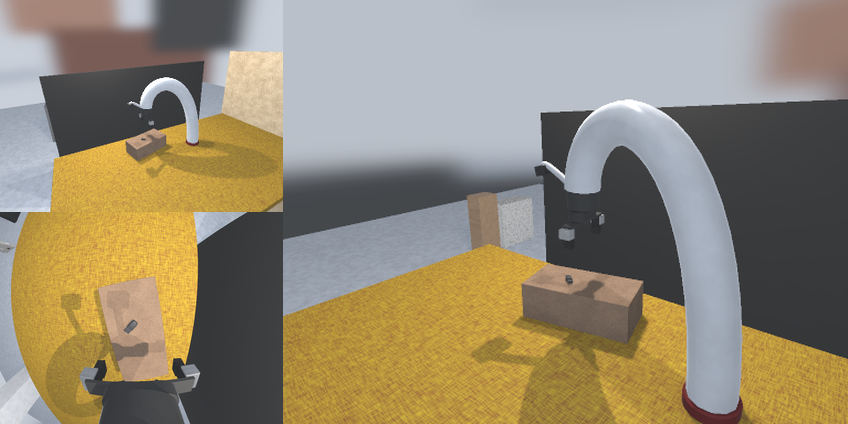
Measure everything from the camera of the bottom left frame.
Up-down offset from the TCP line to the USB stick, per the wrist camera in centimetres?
3 centimetres up
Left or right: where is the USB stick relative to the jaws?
left
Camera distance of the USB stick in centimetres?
24 centimetres
